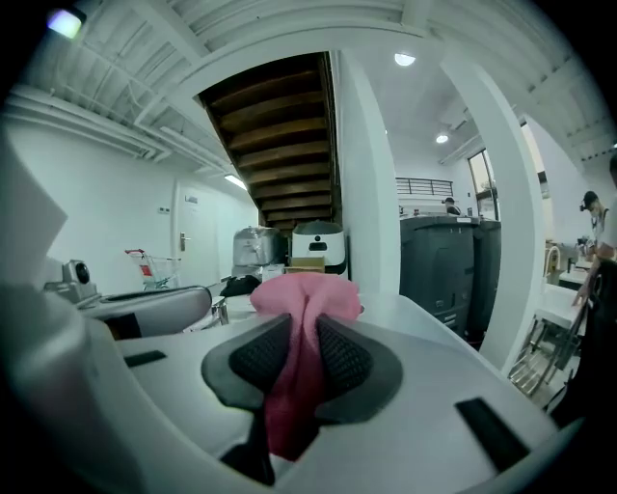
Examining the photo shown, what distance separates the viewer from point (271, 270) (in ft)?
3.671

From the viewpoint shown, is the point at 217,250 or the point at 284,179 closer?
the point at 284,179

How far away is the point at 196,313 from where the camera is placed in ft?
0.347

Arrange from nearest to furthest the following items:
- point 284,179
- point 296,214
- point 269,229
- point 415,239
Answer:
point 415,239 < point 269,229 < point 284,179 < point 296,214

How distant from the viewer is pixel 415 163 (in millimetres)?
4222

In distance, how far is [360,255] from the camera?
1.055 m

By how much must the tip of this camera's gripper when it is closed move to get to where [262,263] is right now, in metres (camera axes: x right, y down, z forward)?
(-0.455, 0.168, 1.416)

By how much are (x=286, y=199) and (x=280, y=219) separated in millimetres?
424

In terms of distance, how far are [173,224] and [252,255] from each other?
1.771m

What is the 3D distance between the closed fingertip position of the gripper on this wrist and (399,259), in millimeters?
634

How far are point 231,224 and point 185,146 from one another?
2.282 metres

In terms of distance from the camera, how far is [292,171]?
180.8 cm

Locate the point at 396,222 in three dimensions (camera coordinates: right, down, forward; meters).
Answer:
(0.399, -0.092, 0.578)

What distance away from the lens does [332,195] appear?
6.759 feet

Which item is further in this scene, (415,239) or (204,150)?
(204,150)

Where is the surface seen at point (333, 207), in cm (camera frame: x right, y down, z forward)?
(43.4, -56.3, 226.8)

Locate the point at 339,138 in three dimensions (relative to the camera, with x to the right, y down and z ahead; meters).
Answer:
(0.433, -1.336, 1.605)

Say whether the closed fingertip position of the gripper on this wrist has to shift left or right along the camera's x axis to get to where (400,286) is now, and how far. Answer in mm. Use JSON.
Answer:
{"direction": "right", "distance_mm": 572}

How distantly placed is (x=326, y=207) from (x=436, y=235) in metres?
1.890

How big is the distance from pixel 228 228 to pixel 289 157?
2.591 m

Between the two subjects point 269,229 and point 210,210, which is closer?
point 269,229

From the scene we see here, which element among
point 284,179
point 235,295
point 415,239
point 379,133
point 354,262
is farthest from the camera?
point 284,179

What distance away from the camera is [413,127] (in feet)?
11.573

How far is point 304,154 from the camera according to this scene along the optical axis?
1.586 m

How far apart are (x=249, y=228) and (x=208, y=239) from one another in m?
1.865

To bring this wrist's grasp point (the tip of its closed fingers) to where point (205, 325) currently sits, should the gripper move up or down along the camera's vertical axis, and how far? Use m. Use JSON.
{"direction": "down", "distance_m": 0.209}

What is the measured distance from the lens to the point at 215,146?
1.917 m
